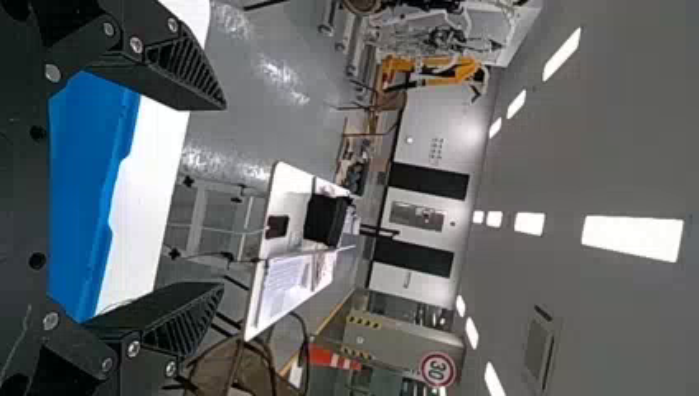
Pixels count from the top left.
Who is nearer to the camera, the point at (x=584, y=279) or the point at (x=482, y=381)?
point at (x=584, y=279)
What's the distance from my viewpoint to the point at (x=279, y=152) in meters? Just the number.
2.86
Which of these is closer to the viewer: the point at (x=521, y=245) or the point at (x=231, y=116)?
point at (x=231, y=116)
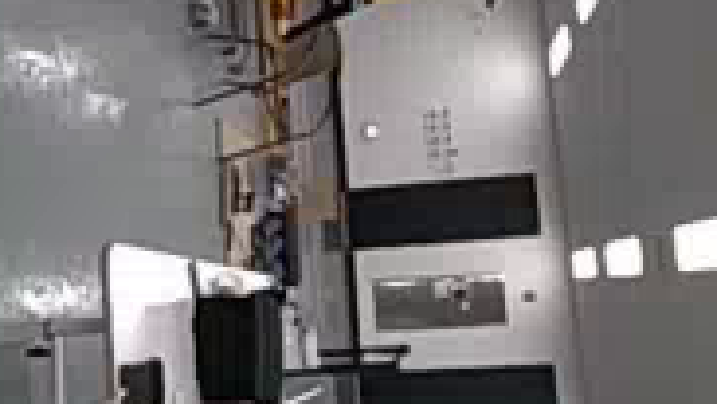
Who is nearer to the camera, the point at (x=338, y=174) or the point at (x=233, y=198)?
point at (x=233, y=198)
What's the distance from my viewpoint to the point at (x=1, y=123) in meters? Just the number.
2.31
Which of these is closer to the viewer: the point at (x=229, y=190) or the point at (x=68, y=143)?
point at (x=68, y=143)
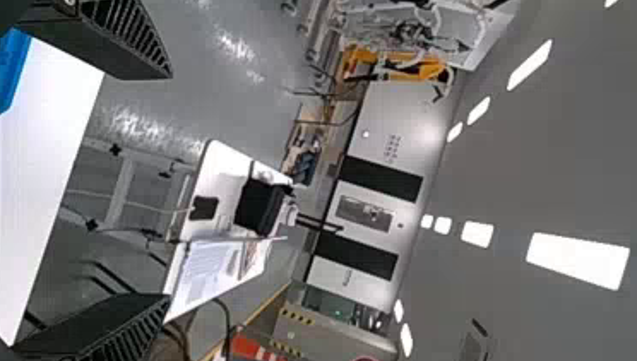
Who is nearer to the camera, the point at (x=341, y=278) or the point at (x=190, y=291)?
point at (x=190, y=291)
What's the distance from my viewpoint to the point at (x=358, y=187) in meters? Just the number.
9.19
Which of these is closer to the viewer: the point at (x=524, y=245) or the point at (x=184, y=213)?
point at (x=184, y=213)
